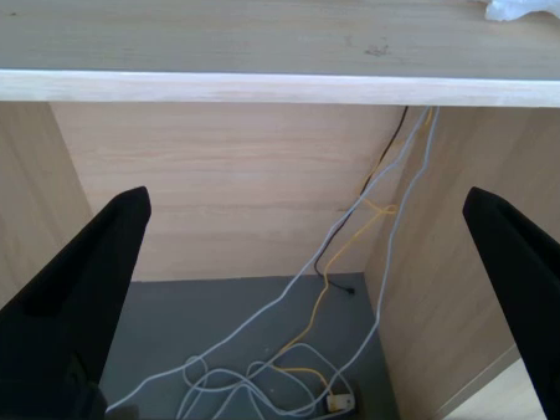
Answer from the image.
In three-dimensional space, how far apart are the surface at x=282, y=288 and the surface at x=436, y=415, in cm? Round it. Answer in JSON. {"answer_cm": 53}
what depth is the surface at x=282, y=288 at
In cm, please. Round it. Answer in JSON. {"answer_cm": 123}
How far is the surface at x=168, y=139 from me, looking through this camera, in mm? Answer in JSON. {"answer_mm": 861}
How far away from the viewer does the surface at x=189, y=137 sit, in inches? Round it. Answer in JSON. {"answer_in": 34}
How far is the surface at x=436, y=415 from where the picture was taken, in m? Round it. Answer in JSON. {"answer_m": 0.87}
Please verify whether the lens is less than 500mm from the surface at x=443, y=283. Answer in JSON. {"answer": false}
